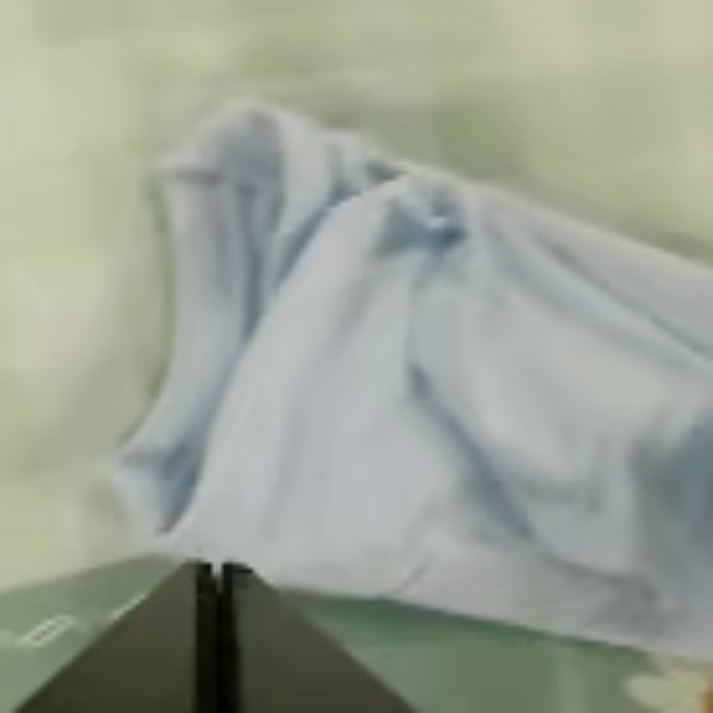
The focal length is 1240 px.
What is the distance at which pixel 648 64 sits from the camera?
55.6cm

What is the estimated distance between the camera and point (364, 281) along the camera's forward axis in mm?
483

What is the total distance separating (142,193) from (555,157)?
180mm

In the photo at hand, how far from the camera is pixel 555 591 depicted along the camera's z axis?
0.51 meters

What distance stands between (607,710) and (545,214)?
0.21m

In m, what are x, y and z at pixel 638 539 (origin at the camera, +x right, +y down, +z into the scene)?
(0.114, 0.075, 0.515)

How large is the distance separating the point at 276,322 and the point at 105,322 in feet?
0.21

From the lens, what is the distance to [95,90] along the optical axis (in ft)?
1.48

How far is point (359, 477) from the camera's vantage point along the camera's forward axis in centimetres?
47.7

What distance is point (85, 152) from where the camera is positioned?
0.45 meters

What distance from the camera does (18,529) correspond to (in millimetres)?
430

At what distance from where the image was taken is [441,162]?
510 millimetres

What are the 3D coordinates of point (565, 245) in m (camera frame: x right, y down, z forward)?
(0.084, -0.044, 0.513)

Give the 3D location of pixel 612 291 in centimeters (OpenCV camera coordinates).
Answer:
(10.4, -2.6, 52.0)

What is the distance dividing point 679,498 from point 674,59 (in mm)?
192

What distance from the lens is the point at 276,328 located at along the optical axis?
47.2 cm

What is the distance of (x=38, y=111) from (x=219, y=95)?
69mm

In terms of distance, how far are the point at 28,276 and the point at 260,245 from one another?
0.09 metres
